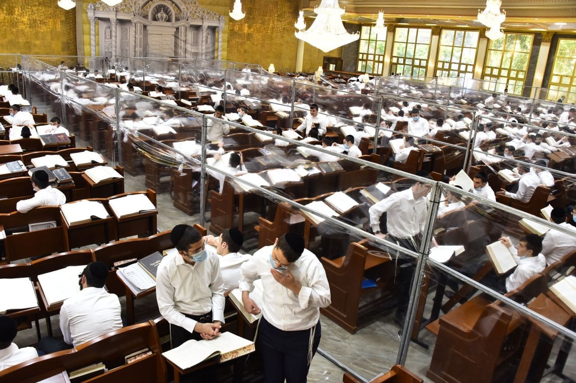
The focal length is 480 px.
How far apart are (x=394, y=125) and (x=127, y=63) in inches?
510

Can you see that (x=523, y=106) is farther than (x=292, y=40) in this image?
No

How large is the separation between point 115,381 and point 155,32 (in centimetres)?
2185

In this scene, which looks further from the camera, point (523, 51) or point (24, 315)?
point (523, 51)

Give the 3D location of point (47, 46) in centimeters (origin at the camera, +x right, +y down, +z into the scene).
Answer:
(-988, -597, 1975)

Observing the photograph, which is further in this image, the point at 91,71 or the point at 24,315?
the point at 91,71

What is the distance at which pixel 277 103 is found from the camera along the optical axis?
33.5ft

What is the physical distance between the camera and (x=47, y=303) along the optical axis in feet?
11.4

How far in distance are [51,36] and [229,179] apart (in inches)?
713

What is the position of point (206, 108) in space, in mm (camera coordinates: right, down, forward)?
(-2003, -2056, 11852)

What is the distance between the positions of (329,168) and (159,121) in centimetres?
290

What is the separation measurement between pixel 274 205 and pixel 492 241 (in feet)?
6.98

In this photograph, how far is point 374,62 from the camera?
2695cm

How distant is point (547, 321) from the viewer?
2.76m

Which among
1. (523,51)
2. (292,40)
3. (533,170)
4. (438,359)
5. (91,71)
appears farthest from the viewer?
(292,40)

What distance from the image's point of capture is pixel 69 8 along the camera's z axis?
1789cm

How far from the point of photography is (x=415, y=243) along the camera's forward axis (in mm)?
3492

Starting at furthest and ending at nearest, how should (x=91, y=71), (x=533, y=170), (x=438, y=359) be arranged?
(x=91, y=71), (x=533, y=170), (x=438, y=359)

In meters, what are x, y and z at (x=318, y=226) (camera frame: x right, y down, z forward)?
(0.27, 0.31, 4.23)

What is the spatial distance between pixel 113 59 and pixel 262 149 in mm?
17001

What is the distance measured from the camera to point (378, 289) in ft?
12.8

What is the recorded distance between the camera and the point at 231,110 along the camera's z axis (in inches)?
517

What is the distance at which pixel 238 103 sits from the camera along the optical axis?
505 inches
